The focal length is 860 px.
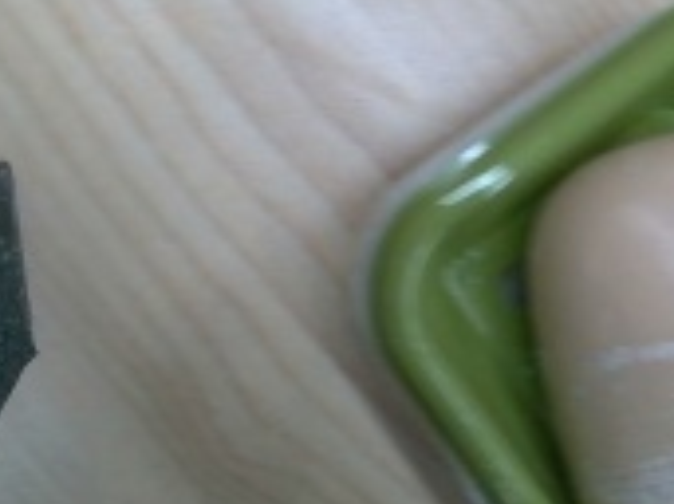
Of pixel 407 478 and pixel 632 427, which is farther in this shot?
pixel 407 478

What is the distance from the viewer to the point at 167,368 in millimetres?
170

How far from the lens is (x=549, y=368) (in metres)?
0.16

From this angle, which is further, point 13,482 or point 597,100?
point 13,482

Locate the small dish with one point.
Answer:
(451, 281)

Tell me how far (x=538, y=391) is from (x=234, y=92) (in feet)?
0.28

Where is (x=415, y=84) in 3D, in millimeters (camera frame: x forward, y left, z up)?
(170, -16, 34)

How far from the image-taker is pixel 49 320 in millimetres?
166

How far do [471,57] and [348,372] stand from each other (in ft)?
0.22

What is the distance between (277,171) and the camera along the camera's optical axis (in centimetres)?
16.9

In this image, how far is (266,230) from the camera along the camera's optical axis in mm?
169

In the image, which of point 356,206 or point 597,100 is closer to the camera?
point 597,100

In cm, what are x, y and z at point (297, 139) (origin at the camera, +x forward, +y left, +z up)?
(16.8, 0.8, 2.2)

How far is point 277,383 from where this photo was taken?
17.3 centimetres

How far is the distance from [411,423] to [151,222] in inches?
2.59

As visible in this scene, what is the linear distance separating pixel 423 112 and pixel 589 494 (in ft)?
0.26

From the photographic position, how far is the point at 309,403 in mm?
174

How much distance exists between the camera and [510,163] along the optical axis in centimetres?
13.9
